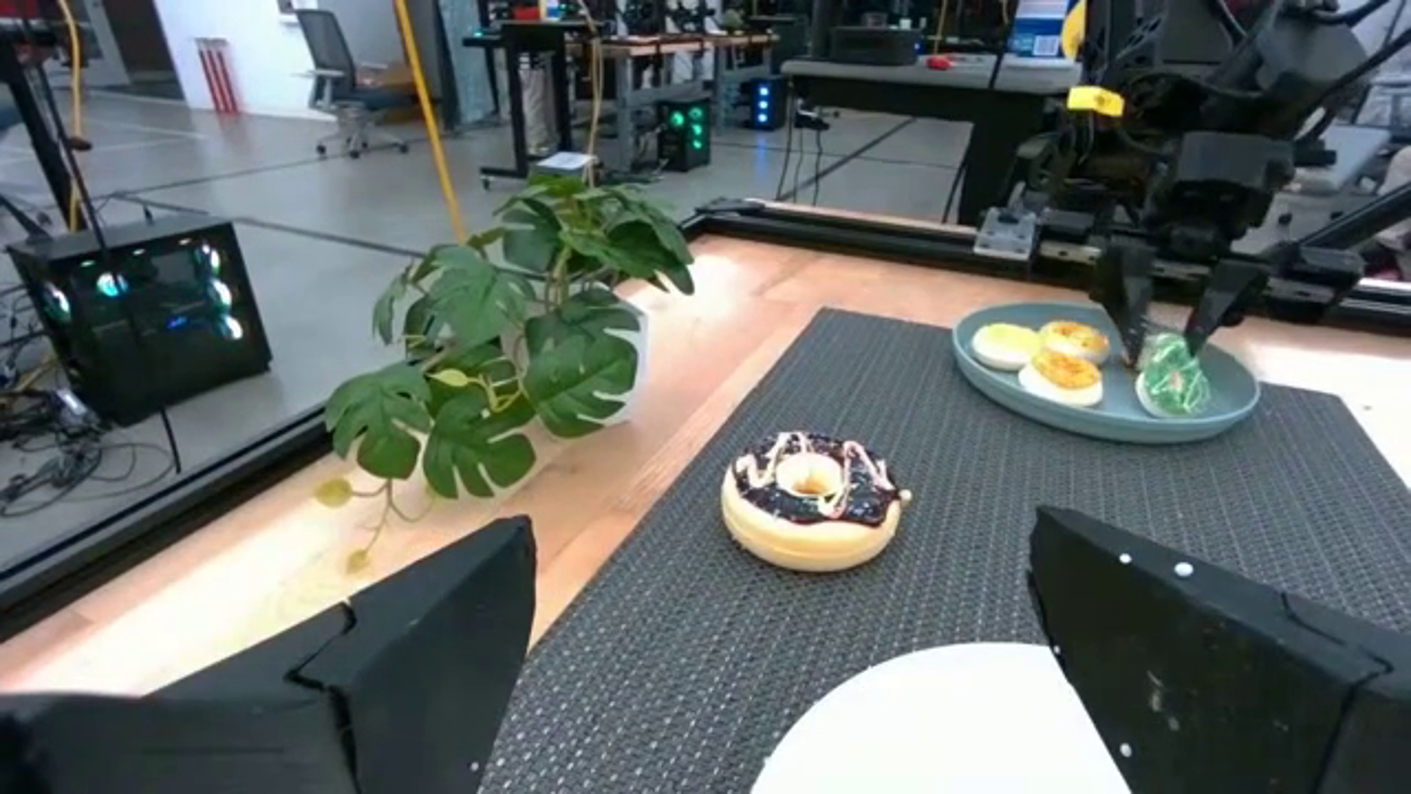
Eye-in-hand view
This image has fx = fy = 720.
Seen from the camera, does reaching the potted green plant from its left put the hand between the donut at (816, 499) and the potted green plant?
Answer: no
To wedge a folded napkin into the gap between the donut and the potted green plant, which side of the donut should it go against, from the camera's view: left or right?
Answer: left
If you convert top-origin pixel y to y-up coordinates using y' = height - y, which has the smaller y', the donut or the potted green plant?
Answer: the donut
